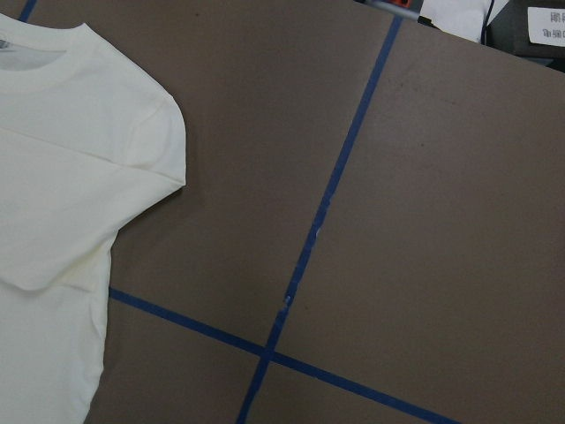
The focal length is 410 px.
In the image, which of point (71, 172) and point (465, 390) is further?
point (71, 172)

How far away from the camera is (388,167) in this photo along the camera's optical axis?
1.446ft

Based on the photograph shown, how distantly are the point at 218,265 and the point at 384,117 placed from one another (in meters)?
0.241

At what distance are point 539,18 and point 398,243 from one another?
1.119 ft

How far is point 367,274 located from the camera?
16.72 inches

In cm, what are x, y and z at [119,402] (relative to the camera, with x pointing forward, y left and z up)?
(40.7, 16.4, -19.1)

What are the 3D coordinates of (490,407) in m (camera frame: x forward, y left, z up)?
(0.406, -0.206, -0.196)

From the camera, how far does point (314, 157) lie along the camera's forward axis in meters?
0.443

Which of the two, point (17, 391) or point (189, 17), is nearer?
point (17, 391)

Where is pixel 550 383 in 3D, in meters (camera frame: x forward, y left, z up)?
(0.409, -0.269, -0.174)

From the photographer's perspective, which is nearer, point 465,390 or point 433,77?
point 465,390

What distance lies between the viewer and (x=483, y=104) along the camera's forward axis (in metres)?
0.450

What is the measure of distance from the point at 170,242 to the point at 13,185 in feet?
0.592

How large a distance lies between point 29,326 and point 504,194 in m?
0.513

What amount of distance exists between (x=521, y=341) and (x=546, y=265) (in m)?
0.083

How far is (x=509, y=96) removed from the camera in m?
0.451

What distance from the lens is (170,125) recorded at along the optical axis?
0.440 meters

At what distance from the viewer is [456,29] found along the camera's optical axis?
0.563 metres

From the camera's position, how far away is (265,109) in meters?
0.450

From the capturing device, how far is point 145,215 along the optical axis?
434 mm

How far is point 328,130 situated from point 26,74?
34.3cm
